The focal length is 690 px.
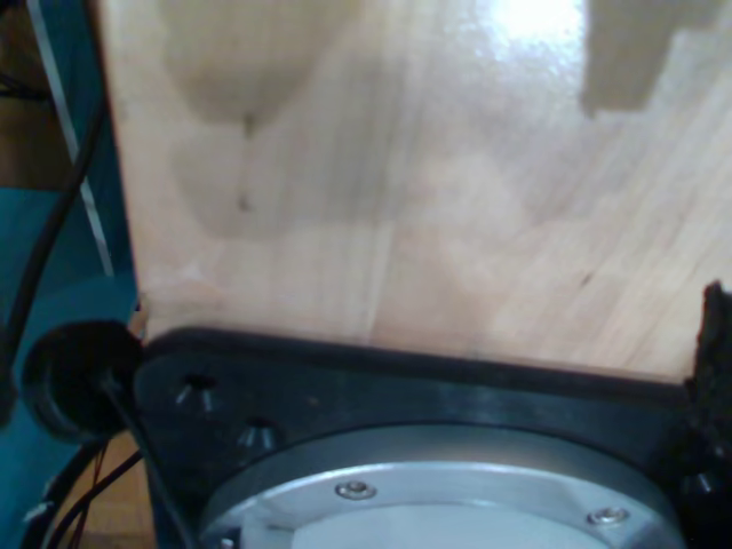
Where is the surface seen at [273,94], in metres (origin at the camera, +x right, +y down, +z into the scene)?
(-0.012, -0.025, 0.093)

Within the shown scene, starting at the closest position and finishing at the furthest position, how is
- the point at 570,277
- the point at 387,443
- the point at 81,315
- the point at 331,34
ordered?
the point at 331,34, the point at 570,277, the point at 387,443, the point at 81,315

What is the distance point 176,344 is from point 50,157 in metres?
0.92

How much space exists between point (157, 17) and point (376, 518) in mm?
102

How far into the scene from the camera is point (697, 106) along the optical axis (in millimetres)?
93

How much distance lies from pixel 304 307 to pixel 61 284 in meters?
0.91

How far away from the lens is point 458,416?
0.441 feet

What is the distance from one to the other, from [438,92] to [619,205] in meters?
0.03

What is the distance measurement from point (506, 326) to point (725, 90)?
51 millimetres

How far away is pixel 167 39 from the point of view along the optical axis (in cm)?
8.9

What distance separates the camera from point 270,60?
0.09 m

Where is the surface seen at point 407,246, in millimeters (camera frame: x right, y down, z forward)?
(7, -5, 111)

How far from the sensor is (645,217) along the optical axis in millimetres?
105

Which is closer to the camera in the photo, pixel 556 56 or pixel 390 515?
pixel 556 56

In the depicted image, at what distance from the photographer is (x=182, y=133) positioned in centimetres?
9.8

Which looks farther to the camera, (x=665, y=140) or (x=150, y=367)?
(x=150, y=367)

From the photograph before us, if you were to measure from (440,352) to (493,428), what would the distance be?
2.1cm

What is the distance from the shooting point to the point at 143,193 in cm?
10.6

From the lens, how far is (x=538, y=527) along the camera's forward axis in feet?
0.47

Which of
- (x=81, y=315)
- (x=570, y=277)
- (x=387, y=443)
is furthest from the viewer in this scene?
(x=81, y=315)

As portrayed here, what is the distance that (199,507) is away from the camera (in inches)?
6.15

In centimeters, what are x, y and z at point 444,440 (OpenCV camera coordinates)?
(1.6, 3.1, 13.5)

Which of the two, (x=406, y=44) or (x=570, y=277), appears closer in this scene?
(x=406, y=44)
